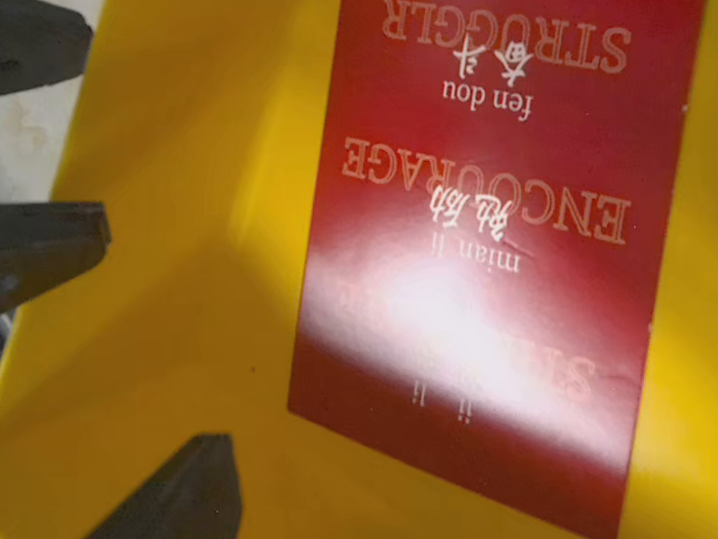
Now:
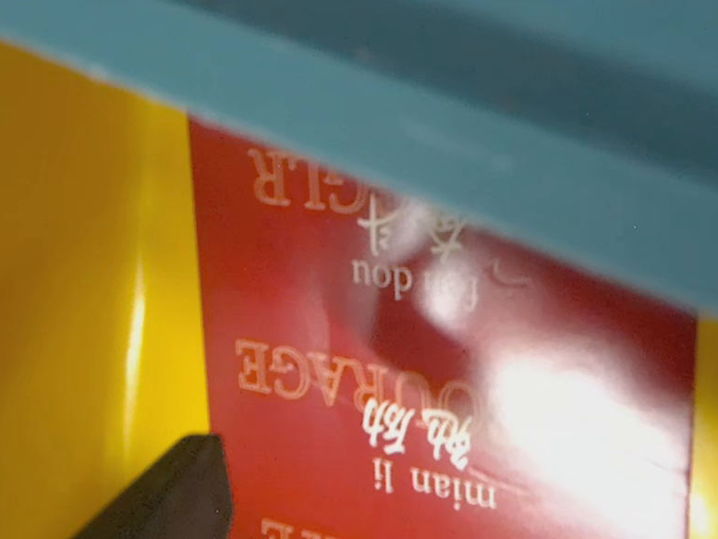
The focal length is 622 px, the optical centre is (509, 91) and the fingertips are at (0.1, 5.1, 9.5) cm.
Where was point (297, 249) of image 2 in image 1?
[405, 72]
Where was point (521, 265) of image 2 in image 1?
[566, 87]
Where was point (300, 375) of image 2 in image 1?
[389, 166]
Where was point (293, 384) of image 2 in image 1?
[382, 172]
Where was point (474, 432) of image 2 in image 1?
[511, 212]
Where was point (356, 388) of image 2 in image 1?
[429, 177]
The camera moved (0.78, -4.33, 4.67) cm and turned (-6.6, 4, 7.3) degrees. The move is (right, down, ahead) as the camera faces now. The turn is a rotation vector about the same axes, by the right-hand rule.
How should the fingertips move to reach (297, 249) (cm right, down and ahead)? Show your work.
Match in image 1: (405, 72)
Lens distortion: small
Corrected for the turn = (405, 72) rotated by (6.6, -4, -7.3) degrees = (352, 16)
Shift in y = 16 − 249 = -233 px
Pixels from centre = 16 − 91 = -75 px
Depth = (focal length × move down − pixels from centre × move ahead) / shift = (622 × (-4.33) − (-75) × 4.67) / (-233) = (-2693.26 − (-350.25)) / (-233) = -2343.01 / (-233) = 10.1 cm
Right of the camera = (x − centre x) × depth / focal length = (297 − 509) × 10.1 / 622 = -3.4 cm
Down from the camera = (y − centre y) × depth / focal length = (249 − 91) × 10.1 / 622 = 2.6 cm
Offset = (right, down, depth) − fingertips = (-3.4, 2.6, 10.1) − (0.1, 5.1, 9.5) = (-3.5, -2.5, 0.6) cm
Would closing now pinch that exact spot? no
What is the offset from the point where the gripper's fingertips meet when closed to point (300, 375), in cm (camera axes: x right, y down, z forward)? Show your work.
Match in image 1: (389, 166)
Lens distortion: small
Corrected for the turn = (389, 166) rotated by (6.6, -4, -7.3) degrees = (351, 112)
Shift in y = 112 − 375 = -263 px
Pixels from centre = 112 − 91 = 21 px
Depth = (focal length × move down − pixels from centre × move ahead) / shift = (622 × (-4.33) − 21 × 4.67) / (-263) = (-2693.26 − 98.07) / (-263) = -2791.33 / (-263) = 10.6 cm
Right of the camera ≈ -3.6 cm
Down from the camera ≈ 4.5 cm
Offset = (right, down, depth) − fingertips = (-3.6, 4.5, 10.6) − (0.1, 5.1, 9.5) = (-3.7, -0.6, 1.1) cm
Would closing now pinch that exact spot? maybe
